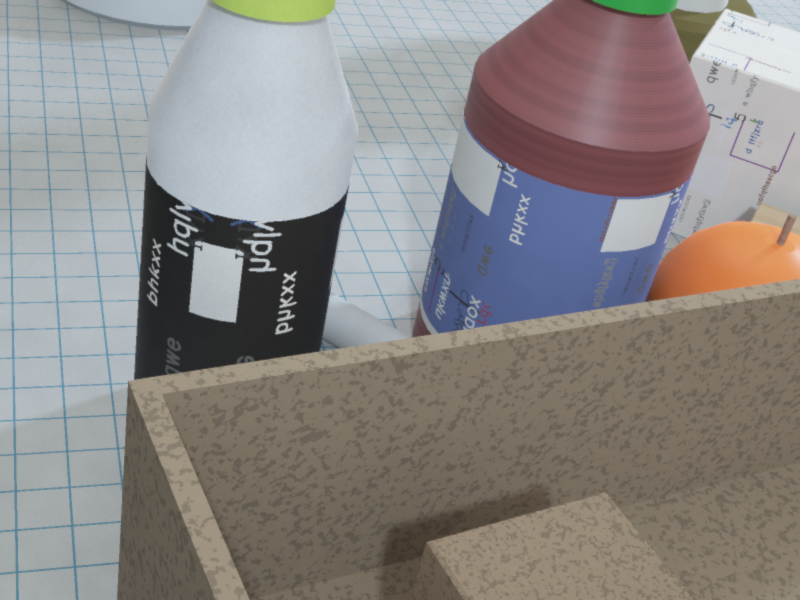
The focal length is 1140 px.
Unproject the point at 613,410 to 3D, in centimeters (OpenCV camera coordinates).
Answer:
(5.5, 2.9, 29.6)

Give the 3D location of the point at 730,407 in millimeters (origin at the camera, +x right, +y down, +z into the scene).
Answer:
(93, 30, 320)

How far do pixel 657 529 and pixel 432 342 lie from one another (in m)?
0.110

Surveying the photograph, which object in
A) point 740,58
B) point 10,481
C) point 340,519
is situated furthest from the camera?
point 740,58

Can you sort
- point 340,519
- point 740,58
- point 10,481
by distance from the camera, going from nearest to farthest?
point 340,519 < point 10,481 < point 740,58

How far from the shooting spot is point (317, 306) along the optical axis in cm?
29.2

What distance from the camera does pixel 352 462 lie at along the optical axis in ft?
0.862

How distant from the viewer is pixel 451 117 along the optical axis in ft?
1.695

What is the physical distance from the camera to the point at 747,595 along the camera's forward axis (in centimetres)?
30.8

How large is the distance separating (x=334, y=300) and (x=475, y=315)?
0.050 m

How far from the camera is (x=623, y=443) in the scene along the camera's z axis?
0.307 metres

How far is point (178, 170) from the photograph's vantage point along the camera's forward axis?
26.0cm

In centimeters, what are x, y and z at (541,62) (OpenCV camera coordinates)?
(3.8, -6.3, 30.3)

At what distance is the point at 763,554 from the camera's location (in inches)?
12.66

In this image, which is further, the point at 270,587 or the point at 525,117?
the point at 525,117

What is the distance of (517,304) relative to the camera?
1.078ft

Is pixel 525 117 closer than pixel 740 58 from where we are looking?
Yes

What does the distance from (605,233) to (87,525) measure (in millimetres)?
157

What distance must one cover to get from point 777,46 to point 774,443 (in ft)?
0.599

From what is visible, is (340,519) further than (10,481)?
No

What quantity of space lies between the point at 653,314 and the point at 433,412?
60 millimetres

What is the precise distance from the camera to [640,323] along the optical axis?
0.912 ft

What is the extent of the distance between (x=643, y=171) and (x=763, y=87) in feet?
0.476
